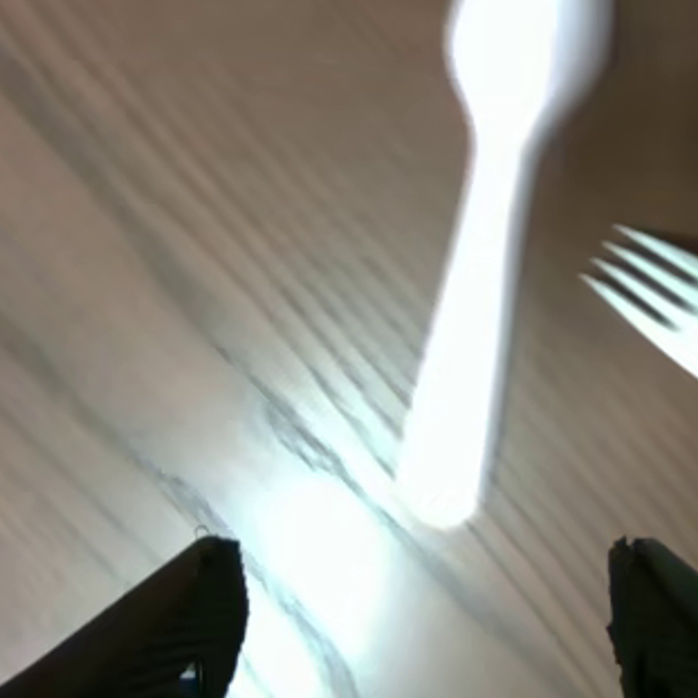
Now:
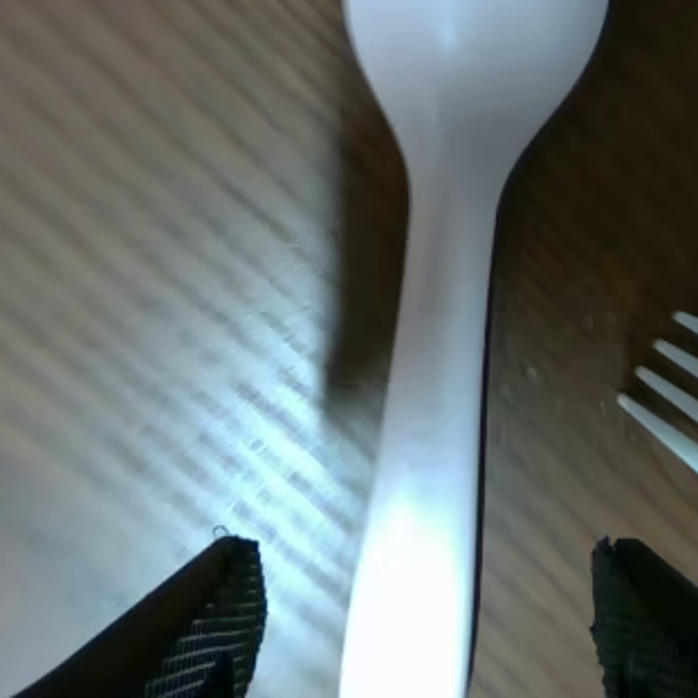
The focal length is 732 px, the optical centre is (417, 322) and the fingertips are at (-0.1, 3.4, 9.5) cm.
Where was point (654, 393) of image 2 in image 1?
[606, 273]
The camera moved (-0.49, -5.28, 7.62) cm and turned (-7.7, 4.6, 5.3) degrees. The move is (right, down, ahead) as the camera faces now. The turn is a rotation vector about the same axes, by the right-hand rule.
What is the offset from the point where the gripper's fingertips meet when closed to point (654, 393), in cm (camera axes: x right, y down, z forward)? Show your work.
Match in image 1: (606, 273)
Lens distortion: small
Without the rotation = (606, 273) rotated by (7.7, -4.6, -5.3) degrees = (538, 160)
Parallax in y = 160 - 393 = -233 px
Pixels from centre = 160 - 322 = -162 px
Depth = (focal length * move down - pixels from centre * move ahead) / parallax = (732 * (-5.28) - (-162) * 7.62) / (-233) = (-3864.96 - (-1234.44)) / (-233) = -2630.52 / (-233) = 11.3 cm
Right of the camera = (x - centre x) * depth / focal length = (654 - 417) * 11.3 / 732 = 3.7 cm
Down from the camera = (y - centre y) * depth / focal length = (393 - 322) * 11.3 / 732 = 1.1 cm
Offset = (right, down, depth) - fingertips = (3.7, 1.1, 11.3) - (-0.1, 3.4, 9.5) = (3.8, -2.3, 1.8) cm
Between the fingers? no
